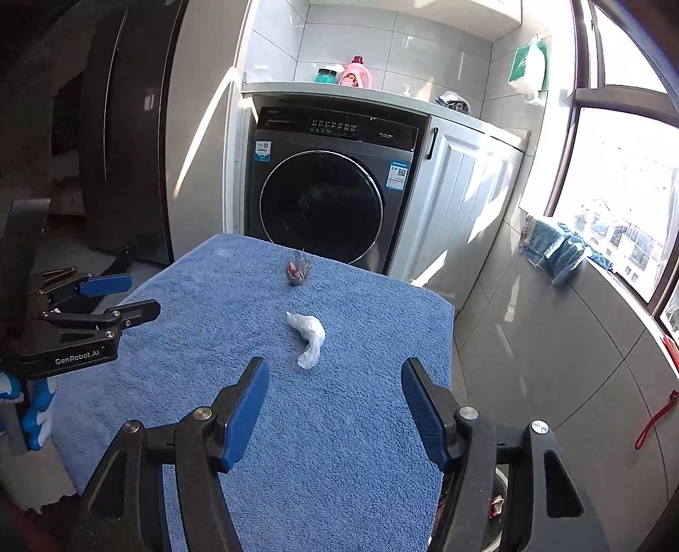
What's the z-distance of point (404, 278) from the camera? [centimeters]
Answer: About 111.9 cm.
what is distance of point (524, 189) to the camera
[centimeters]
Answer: Approximately 72.3 cm.
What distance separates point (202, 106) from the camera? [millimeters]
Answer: Close to 691 mm.
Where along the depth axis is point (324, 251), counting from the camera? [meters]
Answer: Roughly 1.040 m from the viewpoint.
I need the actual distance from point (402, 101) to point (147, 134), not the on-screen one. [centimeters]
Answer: Estimated: 110.9 cm.
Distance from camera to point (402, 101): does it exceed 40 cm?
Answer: Yes
